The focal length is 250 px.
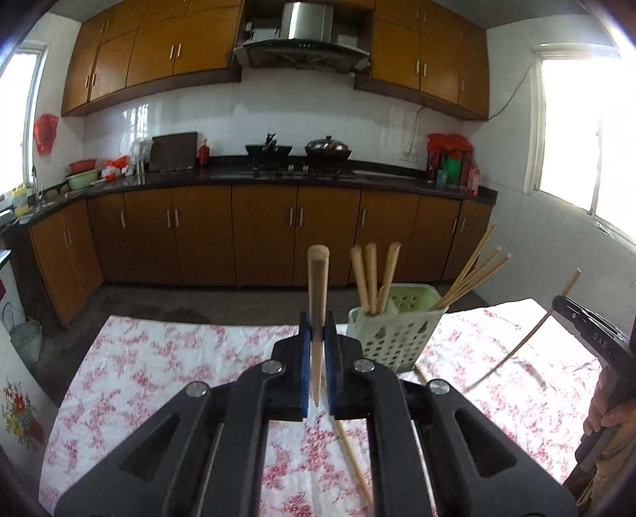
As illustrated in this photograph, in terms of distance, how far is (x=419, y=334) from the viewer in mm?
327

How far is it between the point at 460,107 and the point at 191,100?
84.45 inches

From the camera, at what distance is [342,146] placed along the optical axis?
1487mm

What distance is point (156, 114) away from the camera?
1431 mm

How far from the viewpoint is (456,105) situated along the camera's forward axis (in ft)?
4.64

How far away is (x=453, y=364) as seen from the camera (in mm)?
384

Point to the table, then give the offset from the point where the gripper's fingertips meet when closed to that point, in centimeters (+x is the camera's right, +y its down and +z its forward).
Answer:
(159,370), offset (-26.0, 14.9, 18.2)

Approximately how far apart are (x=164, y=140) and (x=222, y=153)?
0.52 meters

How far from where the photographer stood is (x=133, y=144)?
1.40 meters

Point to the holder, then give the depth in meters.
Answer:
(392,338), 0.318 meters

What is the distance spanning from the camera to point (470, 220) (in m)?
1.61

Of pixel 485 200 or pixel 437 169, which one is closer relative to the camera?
pixel 485 200

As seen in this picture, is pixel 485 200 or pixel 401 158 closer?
pixel 485 200

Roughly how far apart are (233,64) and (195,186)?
88.0 centimetres

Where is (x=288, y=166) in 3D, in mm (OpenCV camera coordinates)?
(-188, -622, 1538)

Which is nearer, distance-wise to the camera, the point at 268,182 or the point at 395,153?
the point at 268,182

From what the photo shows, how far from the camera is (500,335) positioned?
1.470 feet

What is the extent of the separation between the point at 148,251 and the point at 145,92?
50.93 inches

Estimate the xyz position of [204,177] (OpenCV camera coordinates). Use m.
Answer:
(-0.663, -0.482, 1.282)
